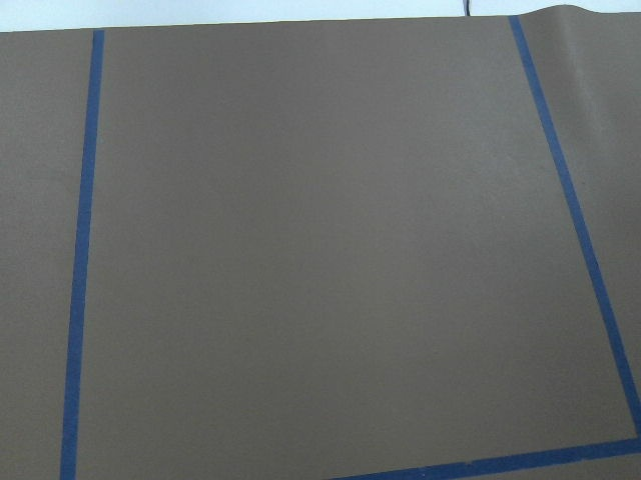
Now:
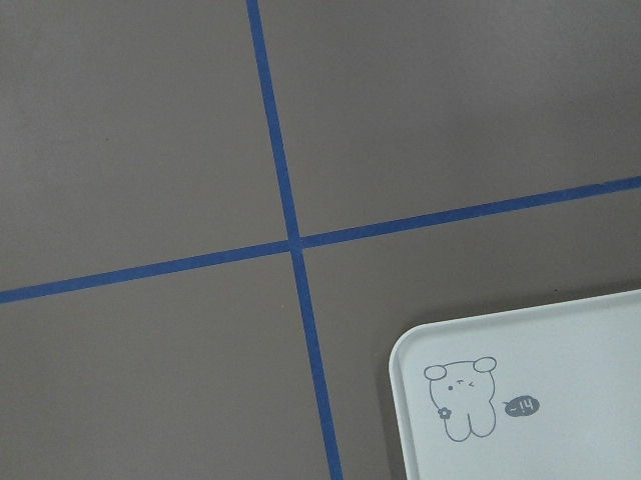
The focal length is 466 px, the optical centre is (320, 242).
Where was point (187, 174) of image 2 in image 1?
out of view
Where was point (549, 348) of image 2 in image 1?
out of view
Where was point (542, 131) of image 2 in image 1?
[391, 388]
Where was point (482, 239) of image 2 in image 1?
out of view
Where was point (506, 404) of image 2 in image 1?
out of view
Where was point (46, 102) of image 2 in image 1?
out of view
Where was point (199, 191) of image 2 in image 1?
out of view
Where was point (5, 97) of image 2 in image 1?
out of view
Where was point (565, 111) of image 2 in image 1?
[419, 366]
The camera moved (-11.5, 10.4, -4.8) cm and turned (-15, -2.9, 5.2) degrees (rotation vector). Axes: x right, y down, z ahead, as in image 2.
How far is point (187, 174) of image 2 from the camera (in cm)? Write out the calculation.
Same point in image 1: out of view, so can't triangulate
Depth by eye ≈ 39.4 cm
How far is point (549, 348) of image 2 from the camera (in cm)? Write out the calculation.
Same point in image 1: out of view, so can't triangulate
Depth by eye ≈ 37.7 cm
